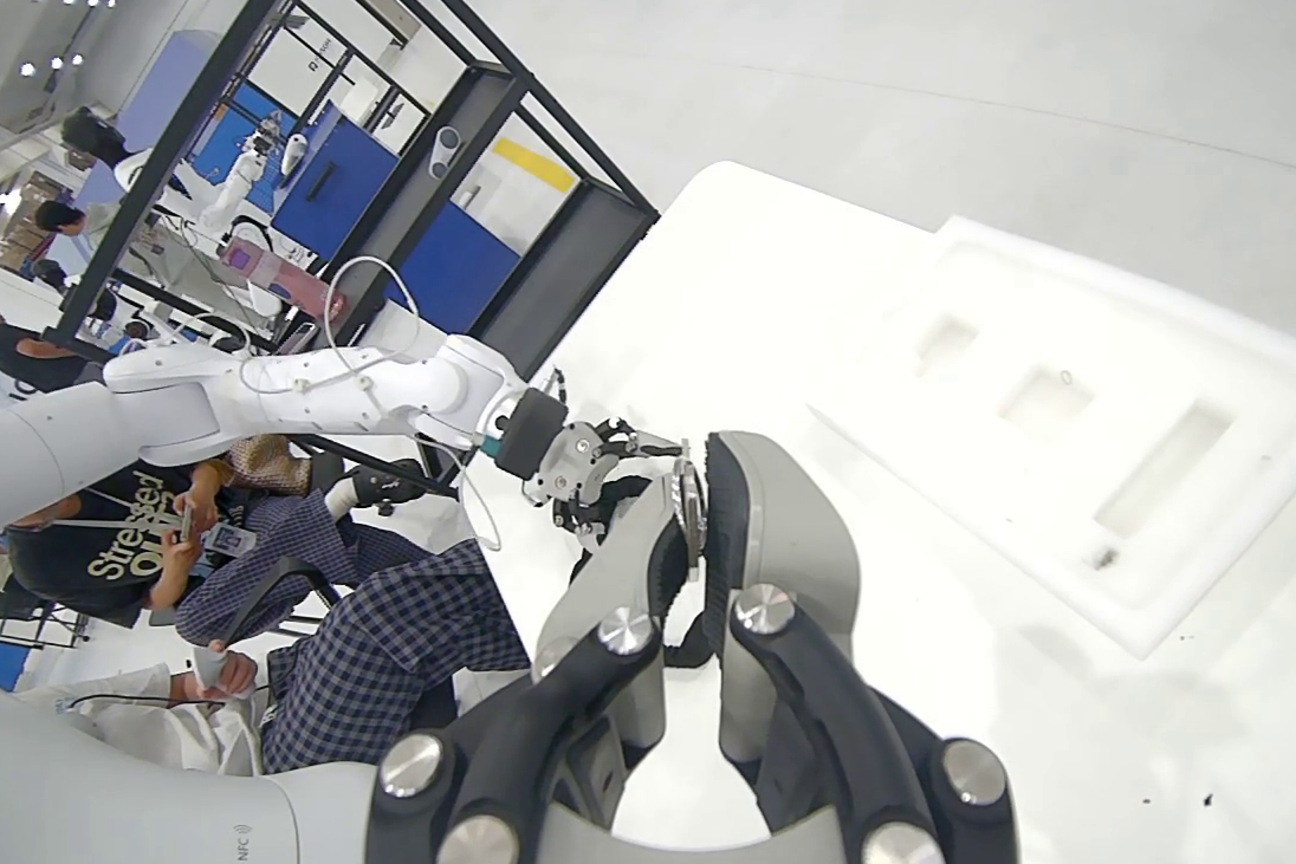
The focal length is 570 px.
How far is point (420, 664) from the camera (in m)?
0.862
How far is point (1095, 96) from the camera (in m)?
1.154
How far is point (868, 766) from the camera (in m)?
0.066
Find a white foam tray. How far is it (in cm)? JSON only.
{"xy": [1112, 429], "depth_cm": 35.9}
